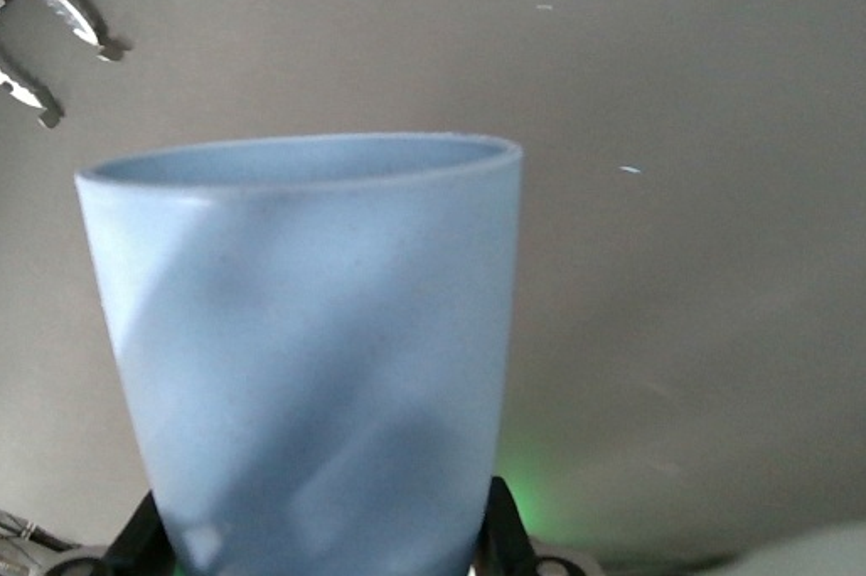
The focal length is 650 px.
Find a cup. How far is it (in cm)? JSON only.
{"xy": [307, 290], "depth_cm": 8.6}
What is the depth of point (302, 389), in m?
0.094
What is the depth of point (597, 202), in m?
0.544
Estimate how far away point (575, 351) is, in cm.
66.1
